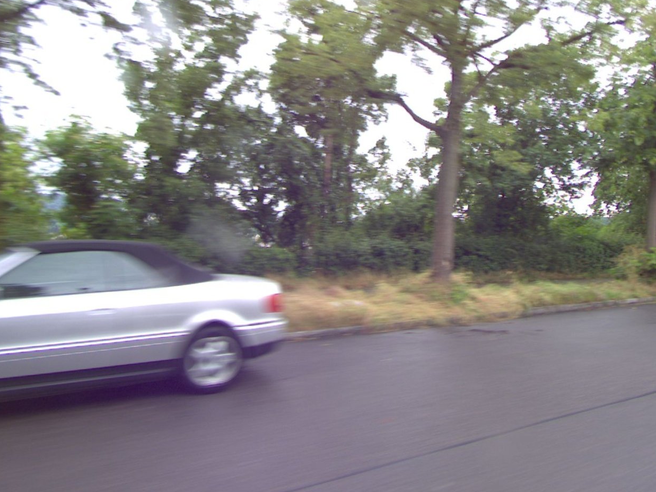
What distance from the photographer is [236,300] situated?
501 centimetres

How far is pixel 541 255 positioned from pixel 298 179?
332 inches

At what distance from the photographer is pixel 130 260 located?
4.64 m

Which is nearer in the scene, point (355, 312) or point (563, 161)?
point (355, 312)

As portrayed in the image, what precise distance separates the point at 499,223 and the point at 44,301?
16.9m

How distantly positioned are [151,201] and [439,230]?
6487 mm

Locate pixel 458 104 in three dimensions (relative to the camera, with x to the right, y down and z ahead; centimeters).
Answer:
(258, -269, 1033)

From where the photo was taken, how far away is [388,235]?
563 inches

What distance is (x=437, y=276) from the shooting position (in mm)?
10060

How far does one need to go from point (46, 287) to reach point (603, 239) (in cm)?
1947

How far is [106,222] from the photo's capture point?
457 inches

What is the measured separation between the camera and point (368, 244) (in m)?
14.0

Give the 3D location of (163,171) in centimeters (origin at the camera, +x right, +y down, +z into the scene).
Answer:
(-373, -163, 1162)

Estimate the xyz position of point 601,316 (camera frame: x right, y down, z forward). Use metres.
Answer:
(4.87, 1.20, 9.59)

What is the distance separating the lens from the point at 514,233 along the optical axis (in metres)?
18.7

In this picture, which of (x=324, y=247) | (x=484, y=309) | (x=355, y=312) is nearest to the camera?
(x=355, y=312)

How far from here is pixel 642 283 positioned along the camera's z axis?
12.9 metres

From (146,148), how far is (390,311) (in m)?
7.31

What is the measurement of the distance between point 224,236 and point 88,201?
3.19 m

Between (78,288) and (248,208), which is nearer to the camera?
(78,288)

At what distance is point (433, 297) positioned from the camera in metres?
9.59

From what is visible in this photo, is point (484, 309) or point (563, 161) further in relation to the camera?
point (563, 161)

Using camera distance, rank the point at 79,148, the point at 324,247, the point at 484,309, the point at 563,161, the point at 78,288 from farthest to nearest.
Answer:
the point at 563,161, the point at 324,247, the point at 79,148, the point at 484,309, the point at 78,288
